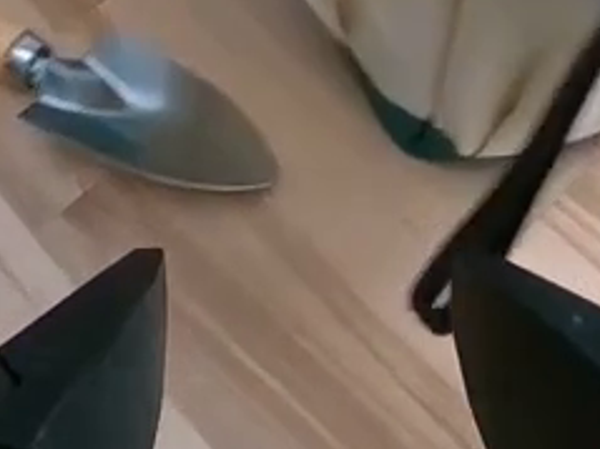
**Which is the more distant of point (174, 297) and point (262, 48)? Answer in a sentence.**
For point (174, 297) versus point (262, 48), the deeper object is point (262, 48).

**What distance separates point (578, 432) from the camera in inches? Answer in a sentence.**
In camera coordinates, point (578, 432) has a depth of 3.1 inches.

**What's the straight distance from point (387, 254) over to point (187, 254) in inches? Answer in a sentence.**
A string stretched from point (387, 254) to point (187, 254) would measure 2.1 inches.

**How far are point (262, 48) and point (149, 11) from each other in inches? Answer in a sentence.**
The direct distance between point (262, 48) and point (149, 11) works out to 1.5 inches.

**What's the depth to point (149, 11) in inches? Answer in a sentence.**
In this image, the depth of point (149, 11) is roughly 9.5 inches.

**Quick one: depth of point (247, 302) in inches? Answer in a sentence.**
The camera depth at point (247, 302) is 8.1 inches.

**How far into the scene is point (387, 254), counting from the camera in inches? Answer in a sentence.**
The camera is separated from point (387, 254) by 8.5 inches.

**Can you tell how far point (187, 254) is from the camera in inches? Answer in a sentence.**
In this image, the depth of point (187, 254) is roughly 8.3 inches.

